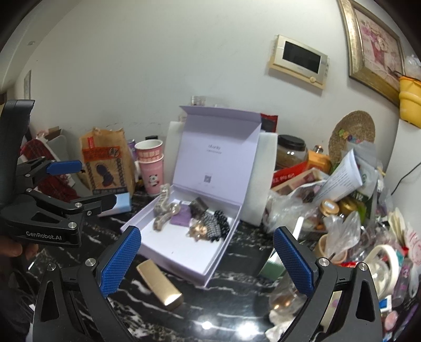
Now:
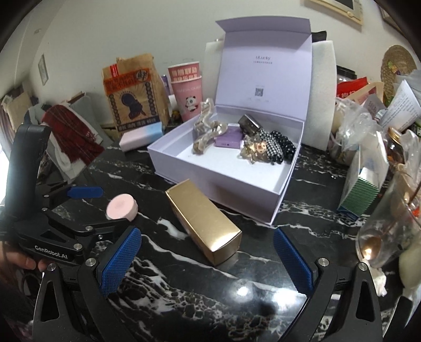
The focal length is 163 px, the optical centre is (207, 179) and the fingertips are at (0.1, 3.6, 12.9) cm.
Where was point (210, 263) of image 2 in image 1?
[167, 309]
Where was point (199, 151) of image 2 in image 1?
[158, 229]
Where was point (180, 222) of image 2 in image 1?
[146, 283]
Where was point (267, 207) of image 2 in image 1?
[200, 279]
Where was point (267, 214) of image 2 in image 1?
[201, 282]
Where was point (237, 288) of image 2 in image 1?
[184, 323]
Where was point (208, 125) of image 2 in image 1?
[165, 209]
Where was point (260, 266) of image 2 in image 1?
[197, 312]
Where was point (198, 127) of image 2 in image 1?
[157, 209]
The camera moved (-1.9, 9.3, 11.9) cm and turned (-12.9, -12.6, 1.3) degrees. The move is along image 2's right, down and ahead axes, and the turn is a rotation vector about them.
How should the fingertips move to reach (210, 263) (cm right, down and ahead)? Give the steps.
In image 1: (167, 309)
Lens distortion: too large to triangulate
Estimated depth ≈ 17.2 cm
Right of the camera ≈ 0.4 cm
Down from the camera ≈ 9.8 cm
From the fingertips = (right, down, depth) − fingertips = (0.4, 9.8, 17.2) − (0.1, 3.6, 12.9) = (0.3, 6.2, 4.3) cm
Between the fingers? no
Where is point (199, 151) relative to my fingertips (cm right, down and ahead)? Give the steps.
In image 1: (158, 229)
Lens distortion: too large to triangulate
Estimated depth ≈ 32.4 cm
Right of the camera = (x − centre x) × depth ÷ focal length = (199 − 207) × 32.4 ÷ 163 = -1.6 cm
Down from the camera = (y − centre y) × depth ÷ focal length = (151 − 179) × 32.4 ÷ 163 = -5.6 cm
From the fingertips = (right, down, depth) − fingertips = (-1.6, -5.6, 32.4) − (0.1, 3.6, 12.9) = (-1.7, -9.2, 19.5) cm
Between the fingers? no
